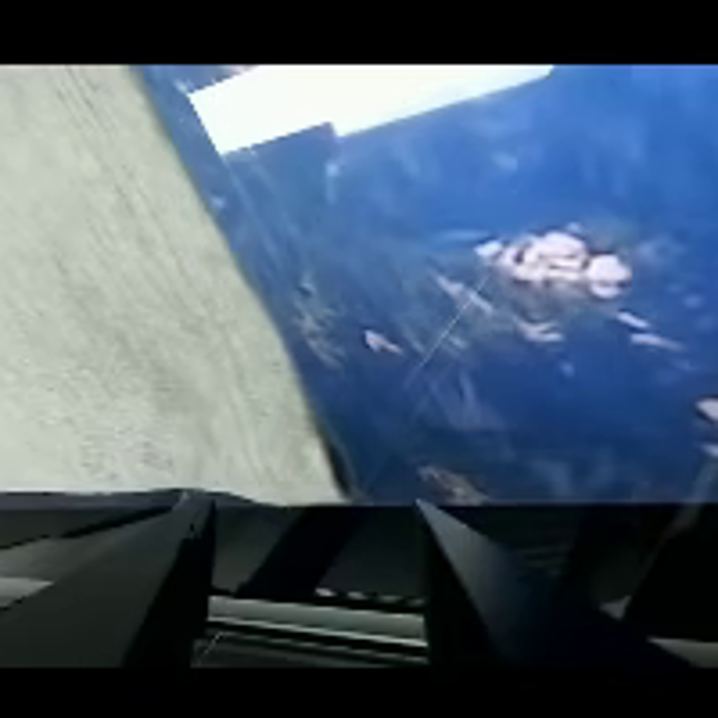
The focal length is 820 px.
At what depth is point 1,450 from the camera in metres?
0.298

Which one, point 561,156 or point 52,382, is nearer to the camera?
point 561,156

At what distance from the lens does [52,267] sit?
0.231m

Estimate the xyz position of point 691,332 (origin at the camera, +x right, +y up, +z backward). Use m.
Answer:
(0.063, 0.005, -0.164)

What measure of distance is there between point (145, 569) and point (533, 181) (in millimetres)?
103

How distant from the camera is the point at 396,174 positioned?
173 mm

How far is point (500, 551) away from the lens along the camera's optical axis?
0.535 feet

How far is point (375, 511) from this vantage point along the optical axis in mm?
229

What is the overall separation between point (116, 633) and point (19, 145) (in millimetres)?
140

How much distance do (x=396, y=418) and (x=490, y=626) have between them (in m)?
0.077

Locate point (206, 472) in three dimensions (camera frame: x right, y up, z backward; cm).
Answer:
(-4.7, -3.5, -25.2)

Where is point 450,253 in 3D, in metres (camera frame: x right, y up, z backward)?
(0.019, 0.022, -0.177)

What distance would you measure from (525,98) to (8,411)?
8.24 inches

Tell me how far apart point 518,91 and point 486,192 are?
20 millimetres

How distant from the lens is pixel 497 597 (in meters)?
0.141

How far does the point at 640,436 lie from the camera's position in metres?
0.181

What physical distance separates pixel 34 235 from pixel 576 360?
15.0 cm

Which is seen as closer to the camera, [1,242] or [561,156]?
[561,156]

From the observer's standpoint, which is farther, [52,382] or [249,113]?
[52,382]

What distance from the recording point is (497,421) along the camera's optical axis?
19.5 cm

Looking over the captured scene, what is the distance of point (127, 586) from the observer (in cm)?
13.9
